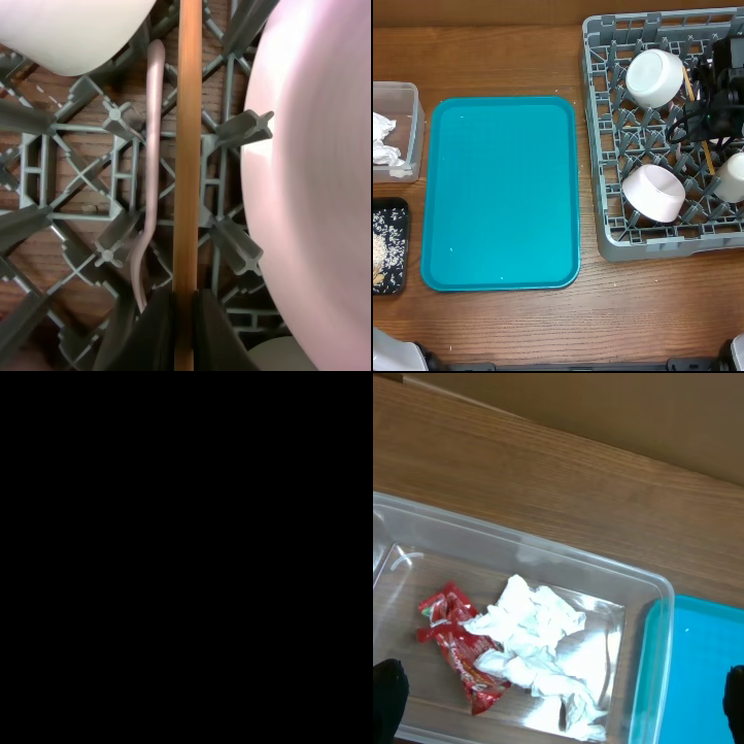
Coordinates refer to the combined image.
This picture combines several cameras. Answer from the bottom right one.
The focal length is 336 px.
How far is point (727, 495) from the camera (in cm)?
50.9
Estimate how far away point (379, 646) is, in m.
0.354
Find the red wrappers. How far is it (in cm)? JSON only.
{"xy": [459, 646], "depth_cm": 33.6}
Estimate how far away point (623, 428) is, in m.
0.464
